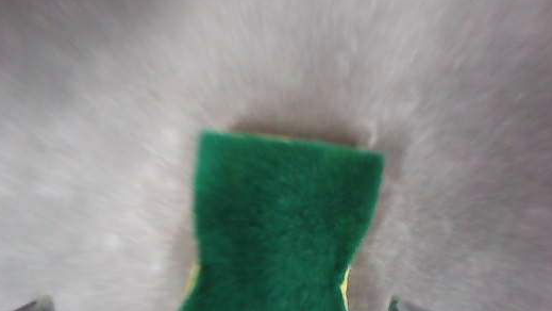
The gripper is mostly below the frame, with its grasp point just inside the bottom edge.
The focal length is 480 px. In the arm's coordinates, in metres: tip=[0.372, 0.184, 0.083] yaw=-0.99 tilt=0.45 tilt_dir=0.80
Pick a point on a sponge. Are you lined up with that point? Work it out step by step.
Sponge: pixel (273, 272)
Spot straight below the gripper: (233, 296)
Error right in the picture ≈ 0.014 m
Error up in the picture ≈ 0.009 m
Picture right, in the arm's axes = (cos(yaw), sin(yaw)) = (cos(-0.99), sin(-0.99)) = (0.549, -0.836)
Picture up, in the arm's axes = (-sin(yaw), cos(yaw)) = (0.836, 0.549)
Move = error right × picture right + error up × picture up = 0.014 × (0.549, -0.836) + 0.009 × (0.836, 0.549) = (0.015, -0.007) m
Goal = tip + move = (0.372, 0.184) + (0.015, -0.007) = (0.387, 0.177) m
Length of the move = √(0.015² + (-0.007)²) = 0.017 m
Lined up (within 0.02 m)? 0.017 < 0.02, so yes
